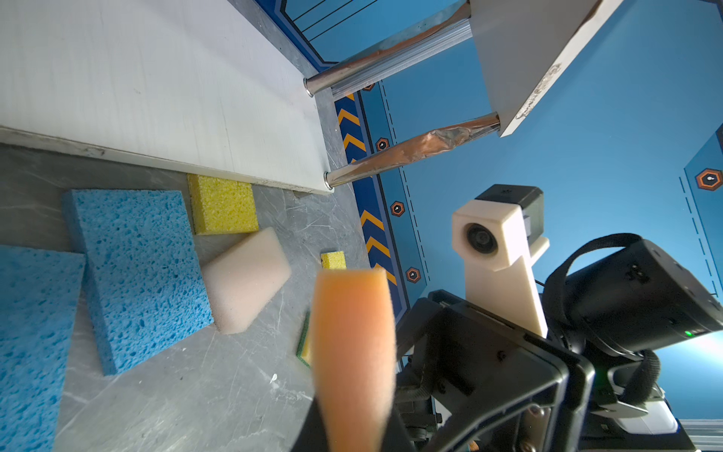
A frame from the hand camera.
Tell me the sideways distance I'd have to cover to line up with the off-white sponge at pixel (x=249, y=272). (in inches)

4.4 in left

does the blue sponge at pixel (x=129, y=228) fall within 3 in of gripper tips

nope

Distance from the jaw tips to the off-white sponge at pixel (x=249, y=272) along the approach axis, in inches?

6.6 in

